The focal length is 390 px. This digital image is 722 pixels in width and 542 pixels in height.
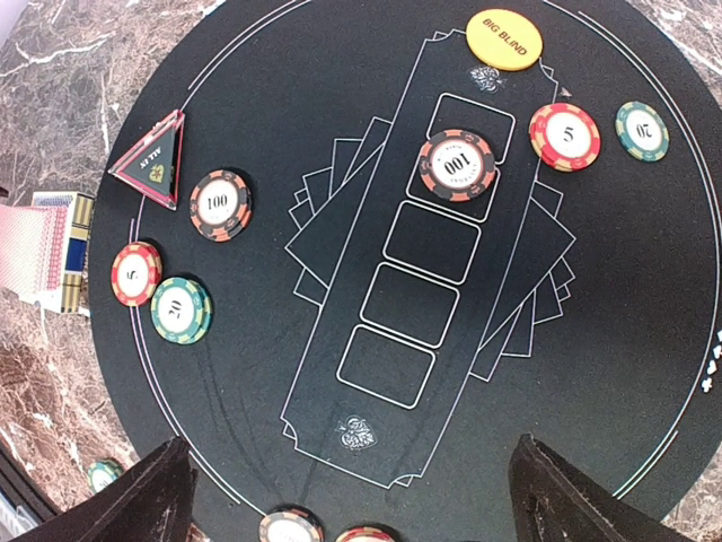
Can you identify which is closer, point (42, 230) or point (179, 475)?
point (179, 475)

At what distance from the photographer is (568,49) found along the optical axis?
0.194 m

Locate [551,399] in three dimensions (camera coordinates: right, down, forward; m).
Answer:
(0.109, 0.069, 0.184)

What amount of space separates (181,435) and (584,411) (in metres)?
0.246

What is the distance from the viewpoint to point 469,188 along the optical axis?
190 millimetres

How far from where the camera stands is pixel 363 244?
20.8 cm

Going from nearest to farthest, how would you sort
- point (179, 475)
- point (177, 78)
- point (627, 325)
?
1. point (179, 475)
2. point (627, 325)
3. point (177, 78)

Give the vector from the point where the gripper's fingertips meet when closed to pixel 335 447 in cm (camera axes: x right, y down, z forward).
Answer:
(-0.9, 4.7, 10.9)

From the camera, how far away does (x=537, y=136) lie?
186 millimetres

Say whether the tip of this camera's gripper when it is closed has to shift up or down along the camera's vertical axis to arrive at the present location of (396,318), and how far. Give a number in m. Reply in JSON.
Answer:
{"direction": "up", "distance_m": 0.027}

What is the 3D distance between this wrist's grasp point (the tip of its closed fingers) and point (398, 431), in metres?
0.112

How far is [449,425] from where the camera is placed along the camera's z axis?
19.3 centimetres

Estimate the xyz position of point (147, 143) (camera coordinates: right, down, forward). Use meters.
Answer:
(-0.140, -0.088, 0.231)

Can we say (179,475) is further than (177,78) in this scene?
No

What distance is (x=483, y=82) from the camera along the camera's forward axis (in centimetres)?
20.2

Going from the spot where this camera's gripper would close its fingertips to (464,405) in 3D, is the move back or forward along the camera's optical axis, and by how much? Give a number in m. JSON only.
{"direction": "forward", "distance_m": 0.099}

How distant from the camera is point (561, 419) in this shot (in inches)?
7.15

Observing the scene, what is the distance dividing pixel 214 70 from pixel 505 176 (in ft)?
0.673

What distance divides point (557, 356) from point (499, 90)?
0.155m

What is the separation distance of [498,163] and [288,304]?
5.54 inches

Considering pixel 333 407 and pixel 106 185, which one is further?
pixel 106 185

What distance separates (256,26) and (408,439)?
28.7cm

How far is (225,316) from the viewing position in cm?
21.9

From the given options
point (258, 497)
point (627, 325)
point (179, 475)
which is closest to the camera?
point (179, 475)

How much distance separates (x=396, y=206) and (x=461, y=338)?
0.079m

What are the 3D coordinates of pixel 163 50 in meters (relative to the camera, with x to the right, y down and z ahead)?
(-0.150, -0.177, 0.250)

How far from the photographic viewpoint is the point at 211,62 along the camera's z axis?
0.237 meters
